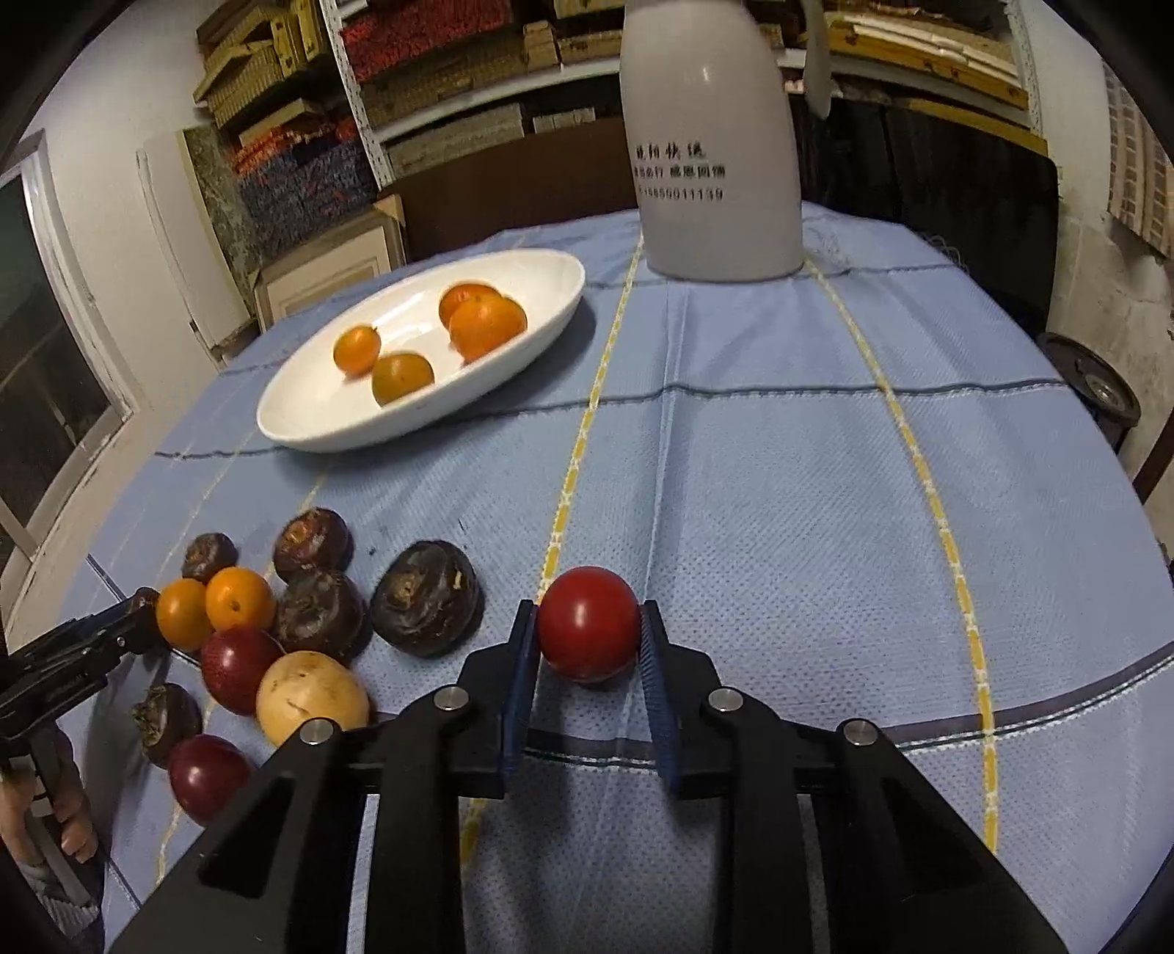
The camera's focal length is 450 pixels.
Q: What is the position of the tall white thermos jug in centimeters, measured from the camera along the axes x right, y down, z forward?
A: [8.3, -24.0, 23.0]
